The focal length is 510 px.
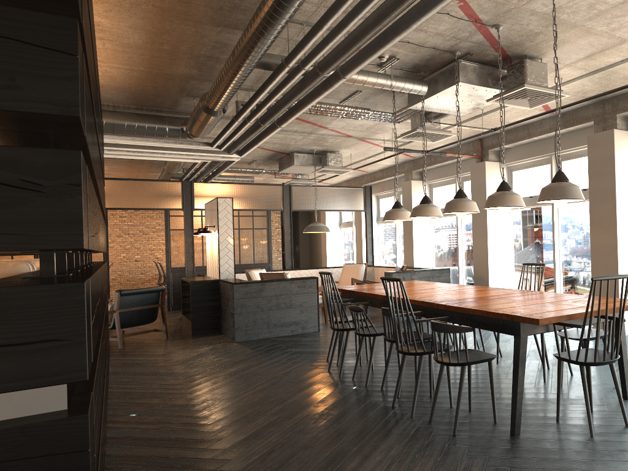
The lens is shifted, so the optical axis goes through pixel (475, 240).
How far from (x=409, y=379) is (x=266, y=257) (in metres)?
8.74

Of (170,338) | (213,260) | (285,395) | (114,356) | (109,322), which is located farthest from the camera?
(213,260)

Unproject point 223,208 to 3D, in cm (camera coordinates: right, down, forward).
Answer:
(-399, -51, 806)

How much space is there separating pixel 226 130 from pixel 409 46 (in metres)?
2.87

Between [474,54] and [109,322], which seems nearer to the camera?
[474,54]

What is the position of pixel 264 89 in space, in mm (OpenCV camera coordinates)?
(-1923, -1370, 4636)

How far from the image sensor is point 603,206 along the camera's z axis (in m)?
6.74

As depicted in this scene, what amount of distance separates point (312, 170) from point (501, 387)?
7.49 m

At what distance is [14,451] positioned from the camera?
4.59ft

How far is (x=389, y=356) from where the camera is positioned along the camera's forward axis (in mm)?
4541

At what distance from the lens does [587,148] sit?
24.9ft

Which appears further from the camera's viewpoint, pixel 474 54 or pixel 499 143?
pixel 499 143

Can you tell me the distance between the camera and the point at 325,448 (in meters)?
3.23

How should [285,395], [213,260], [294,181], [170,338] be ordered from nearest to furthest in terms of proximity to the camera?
[285,395], [170,338], [213,260], [294,181]

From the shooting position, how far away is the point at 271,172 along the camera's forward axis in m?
10.7

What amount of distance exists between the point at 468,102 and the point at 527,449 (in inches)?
154

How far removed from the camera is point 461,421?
11.9 ft

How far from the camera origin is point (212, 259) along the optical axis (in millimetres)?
8521

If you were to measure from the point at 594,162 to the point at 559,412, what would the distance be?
13.4 ft

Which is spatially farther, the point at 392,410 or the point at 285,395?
the point at 285,395

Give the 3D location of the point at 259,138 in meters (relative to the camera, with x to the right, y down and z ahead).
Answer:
(-2.85, -1.34, 6.69)

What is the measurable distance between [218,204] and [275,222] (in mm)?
8286

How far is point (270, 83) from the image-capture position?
4469 millimetres
